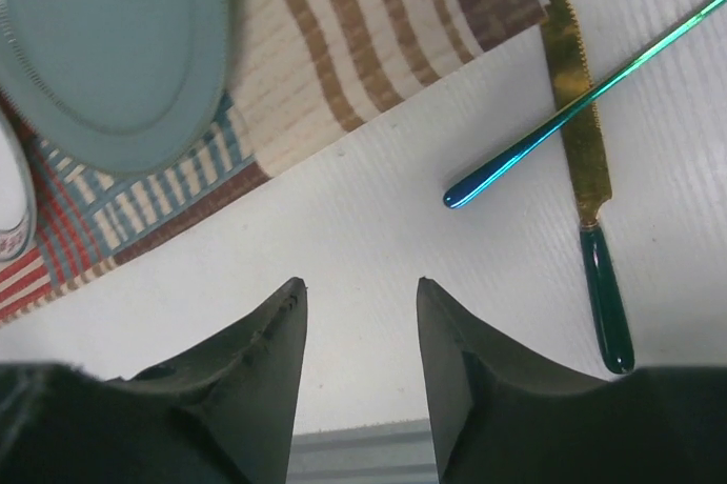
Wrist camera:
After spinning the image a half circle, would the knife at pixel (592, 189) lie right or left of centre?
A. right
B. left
B
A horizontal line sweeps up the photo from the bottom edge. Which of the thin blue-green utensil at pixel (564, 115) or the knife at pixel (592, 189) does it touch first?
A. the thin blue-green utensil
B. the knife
B
